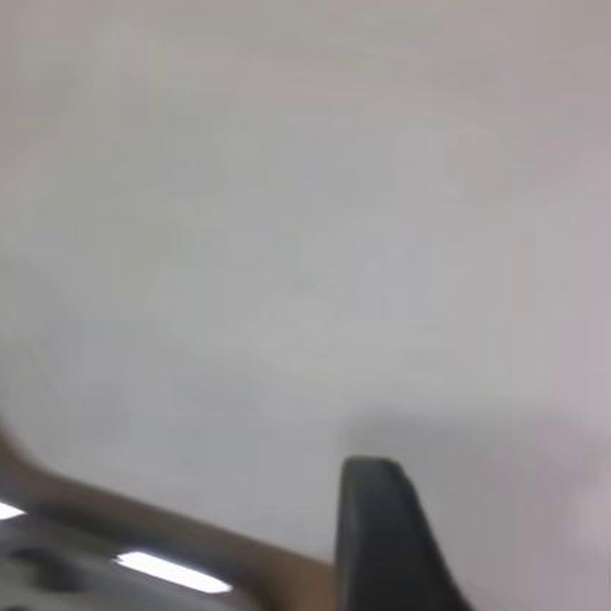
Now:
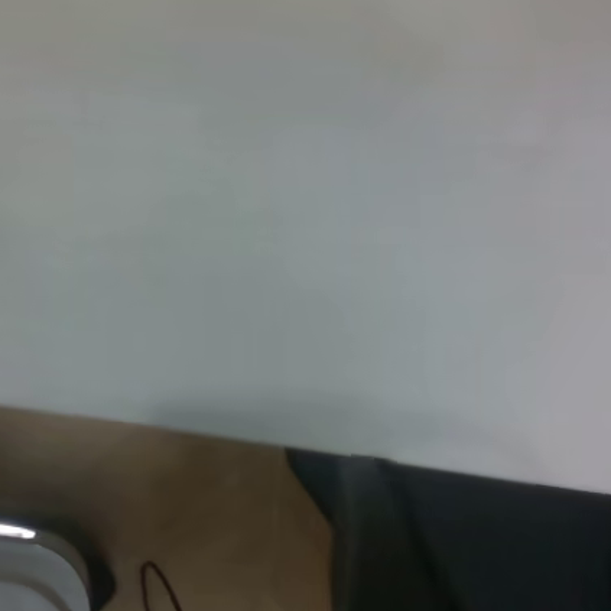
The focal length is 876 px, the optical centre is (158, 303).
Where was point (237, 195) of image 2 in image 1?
[471, 356]
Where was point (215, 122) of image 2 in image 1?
[455, 279]
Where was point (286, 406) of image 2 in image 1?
[503, 582]
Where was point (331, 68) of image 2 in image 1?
[587, 234]
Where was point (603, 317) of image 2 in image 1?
out of view
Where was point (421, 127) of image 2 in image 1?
out of view
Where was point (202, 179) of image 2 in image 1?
[435, 336]
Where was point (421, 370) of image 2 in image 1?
out of view
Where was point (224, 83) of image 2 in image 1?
[468, 240]
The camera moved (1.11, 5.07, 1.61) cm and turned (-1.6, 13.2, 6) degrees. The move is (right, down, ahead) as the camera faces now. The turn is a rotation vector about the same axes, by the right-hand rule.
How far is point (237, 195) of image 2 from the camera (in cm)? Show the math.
Same point in image 1: (471, 356)
Lens distortion: small
With the camera's turn undone = (471, 356) rotated by (1.6, -13.2, -6) degrees = (260, 308)
Parallax in y = 308 − 195 = 113 px
Pixels from centre = 308 − 303 = 5 px
Depth = (focal length × move down − pixels from centre × move ahead) ÷ parallax = (876 × 5.07 − 5 × 1.61) ÷ 113 = (4441.32 − 8.05) ÷ 113 = 4433.27 ÷ 113 = 39.2 cm
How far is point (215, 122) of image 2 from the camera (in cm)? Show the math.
Same point in image 1: (455, 279)
Lens distortion: small
With the camera's turn undone = (455, 279) rotated by (1.6, -13.2, -6) degrees = (238, 237)
Parallax in y = 237 − 122 = 115 px
Pixels from centre = 237 − 303 = -66 px
Depth = (focal length × move down − pixels from centre × move ahead) ÷ parallax = (876 × 5.07 − (-66) × 1.61) ÷ 115 = (4441.32 − (-106.26)) ÷ 115 = 4547.58 ÷ 115 = 39.5 cm
